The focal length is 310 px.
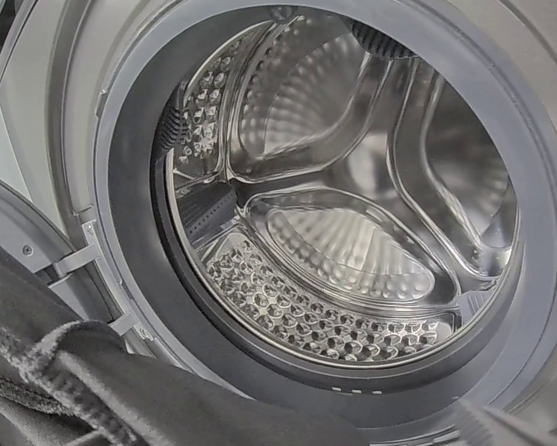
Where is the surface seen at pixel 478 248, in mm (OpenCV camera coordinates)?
(282, 33, 391)

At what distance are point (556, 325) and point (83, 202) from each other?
0.37 m

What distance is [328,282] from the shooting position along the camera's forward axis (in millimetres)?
513

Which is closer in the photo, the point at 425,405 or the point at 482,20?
the point at 482,20

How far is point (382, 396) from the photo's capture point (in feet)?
0.81

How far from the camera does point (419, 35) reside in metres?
0.10

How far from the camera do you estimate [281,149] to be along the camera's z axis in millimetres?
497

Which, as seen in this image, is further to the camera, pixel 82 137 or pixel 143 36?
pixel 82 137

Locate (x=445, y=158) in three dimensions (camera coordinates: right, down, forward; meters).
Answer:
(0.219, -0.088, 0.377)

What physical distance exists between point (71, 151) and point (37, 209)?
6.7 cm

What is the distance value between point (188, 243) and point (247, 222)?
0.780ft

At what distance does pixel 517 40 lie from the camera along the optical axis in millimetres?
89

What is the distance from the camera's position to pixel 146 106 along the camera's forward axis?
217 mm

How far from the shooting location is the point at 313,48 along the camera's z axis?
0.43 m

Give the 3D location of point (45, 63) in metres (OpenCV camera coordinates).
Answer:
(-0.197, -0.134, 0.218)

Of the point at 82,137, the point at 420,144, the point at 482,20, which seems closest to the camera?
the point at 482,20

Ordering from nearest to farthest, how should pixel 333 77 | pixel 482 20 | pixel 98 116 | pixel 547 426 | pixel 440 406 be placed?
pixel 482 20 < pixel 547 426 < pixel 440 406 < pixel 98 116 < pixel 333 77

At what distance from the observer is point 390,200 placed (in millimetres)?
430

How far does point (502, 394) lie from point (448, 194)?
1.007 feet

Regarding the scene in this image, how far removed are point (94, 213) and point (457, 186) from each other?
1.382ft

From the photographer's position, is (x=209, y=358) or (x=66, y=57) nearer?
(x=66, y=57)

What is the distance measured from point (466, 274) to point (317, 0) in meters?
0.43

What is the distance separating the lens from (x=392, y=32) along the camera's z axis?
0.352ft
